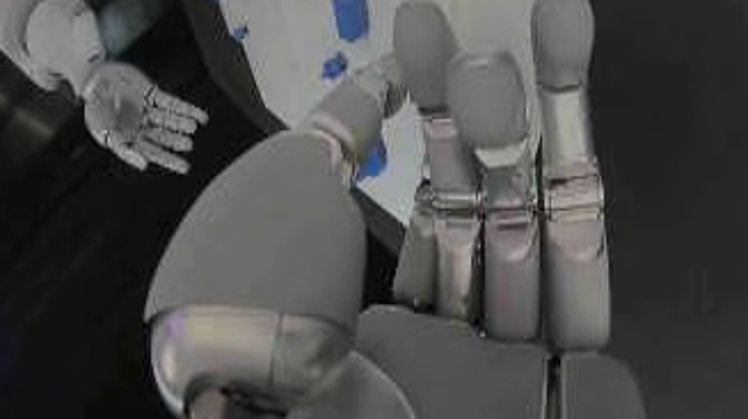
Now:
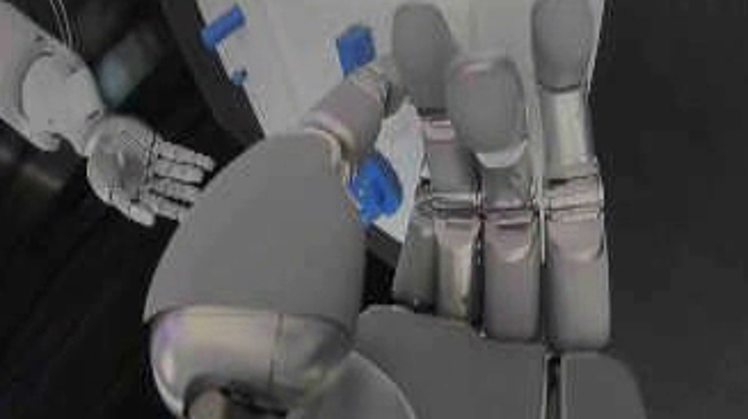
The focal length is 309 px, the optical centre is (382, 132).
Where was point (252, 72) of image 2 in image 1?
[253, 29]
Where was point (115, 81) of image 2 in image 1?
[116, 31]
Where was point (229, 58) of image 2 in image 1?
[231, 13]
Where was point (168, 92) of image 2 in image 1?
[167, 45]
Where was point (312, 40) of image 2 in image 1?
[311, 0]
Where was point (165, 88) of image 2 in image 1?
[165, 42]
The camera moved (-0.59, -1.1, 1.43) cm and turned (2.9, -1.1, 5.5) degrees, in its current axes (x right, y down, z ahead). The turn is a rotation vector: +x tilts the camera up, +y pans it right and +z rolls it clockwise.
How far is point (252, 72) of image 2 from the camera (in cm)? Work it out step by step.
Match in image 1: (253, 29)
Lens distortion: too large to triangulate
Depth by eye: about 30.4 cm
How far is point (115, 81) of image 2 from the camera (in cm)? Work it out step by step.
Match in image 1: (116, 31)
Lens distortion: too large to triangulate
Depth by eye: about 92.0 cm
